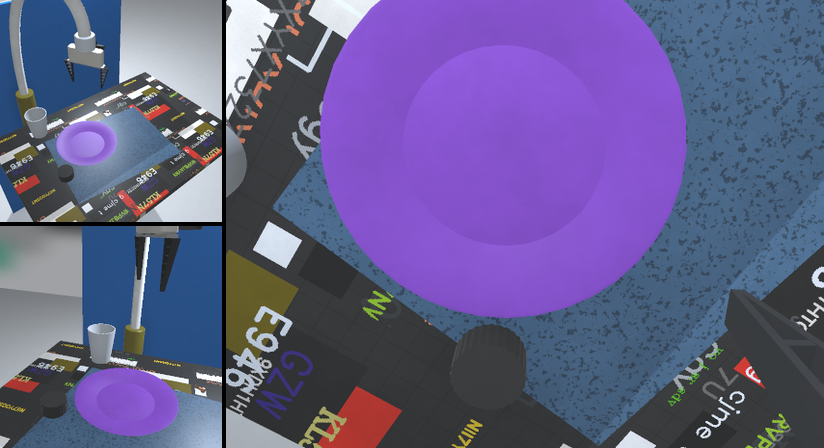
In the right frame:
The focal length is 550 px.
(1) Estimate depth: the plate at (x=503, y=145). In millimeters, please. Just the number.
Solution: 392
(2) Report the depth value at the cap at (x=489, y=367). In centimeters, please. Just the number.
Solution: 42.0
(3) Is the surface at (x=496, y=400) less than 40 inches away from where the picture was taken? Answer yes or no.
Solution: yes
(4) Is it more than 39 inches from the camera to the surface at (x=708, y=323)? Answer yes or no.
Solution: no
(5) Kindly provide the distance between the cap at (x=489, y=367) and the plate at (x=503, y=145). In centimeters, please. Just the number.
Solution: 16.9
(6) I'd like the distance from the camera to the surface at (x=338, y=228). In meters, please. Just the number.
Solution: 0.418
